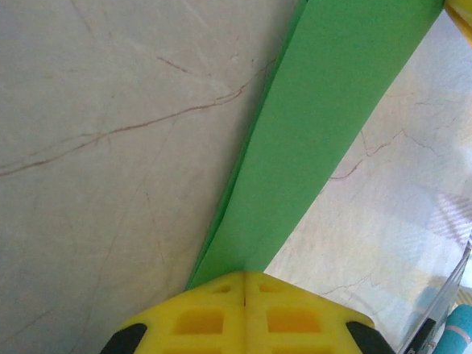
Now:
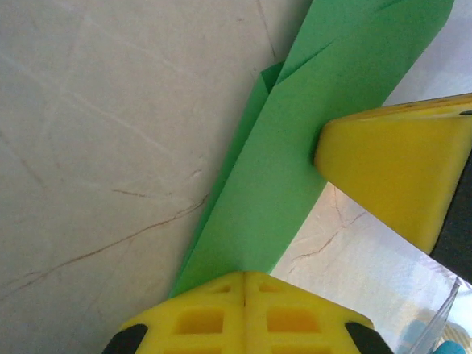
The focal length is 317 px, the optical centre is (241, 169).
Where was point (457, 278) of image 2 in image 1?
[469, 242]
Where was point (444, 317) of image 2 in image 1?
[456, 281]
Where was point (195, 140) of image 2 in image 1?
[232, 19]
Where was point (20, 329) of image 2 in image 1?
[76, 196]
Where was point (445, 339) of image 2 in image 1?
[458, 303]
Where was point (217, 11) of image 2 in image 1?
out of view
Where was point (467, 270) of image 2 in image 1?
moved
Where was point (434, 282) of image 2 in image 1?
[448, 244]
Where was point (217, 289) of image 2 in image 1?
on the gripper
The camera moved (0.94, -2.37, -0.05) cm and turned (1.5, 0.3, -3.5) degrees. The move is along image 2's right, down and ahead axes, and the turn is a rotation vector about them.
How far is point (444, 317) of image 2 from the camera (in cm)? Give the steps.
Same point in image 1: (456, 281)
Lens distortion: small
With the camera's turn undone = (456, 281) rotated by (-1.5, -0.3, 3.5) degrees = (448, 303)
Shift in y = 303 − 317 = -14 px
Pixels from centre = 303 − 169 = 134 px
Depth = (focal length × move down − pixels from centre × move ahead) ÷ shift = (317 × (-2.37) − 134 × (-0.05)) ÷ (-14) = (-751.29 − (-6.7)) ÷ (-14) = -744.59 ÷ (-14) = 53.2 cm
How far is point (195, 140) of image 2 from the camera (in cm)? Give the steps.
Same point in image 1: (232, 19)
Lens distortion: small
With the camera's turn undone = (232, 19) rotated by (-1.5, -0.3, 3.5) degrees = (239, 29)
Shift in y = 29 − 140 = -111 px
Pixels from centre = 29 − 169 = -140 px
Depth = (focal length × move down − pixels from centre × move ahead) ÷ shift = (317 × (-2.37) − (-140) × (-0.05)) ÷ (-111) = (-751.29 − 7) ÷ (-111) = -758.29 ÷ (-111) = 6.8 cm
